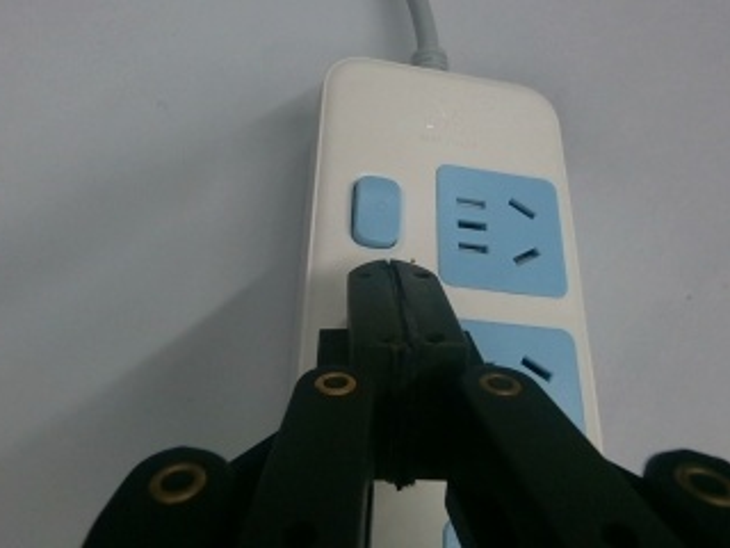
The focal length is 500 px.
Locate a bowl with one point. Can't see any bowl.
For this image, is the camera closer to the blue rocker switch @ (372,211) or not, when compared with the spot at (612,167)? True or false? True.
